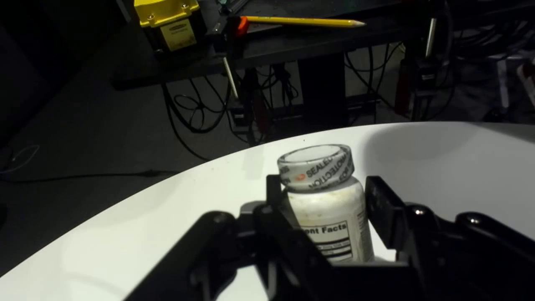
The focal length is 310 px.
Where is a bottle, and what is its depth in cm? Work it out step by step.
Pixel: (316, 167)
Edges: (295, 217), (364, 195)
Size in the image = sqrt((364 - 295)^2 + (217 - 195)^2) = 72 px
True size: about 3.5 cm
Distance = focal length * true size / size in the image = 310 * 3.5 / 72 = 15.1 cm
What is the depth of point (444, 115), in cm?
152.3
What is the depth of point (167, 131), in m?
1.686
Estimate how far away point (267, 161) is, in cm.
36.2
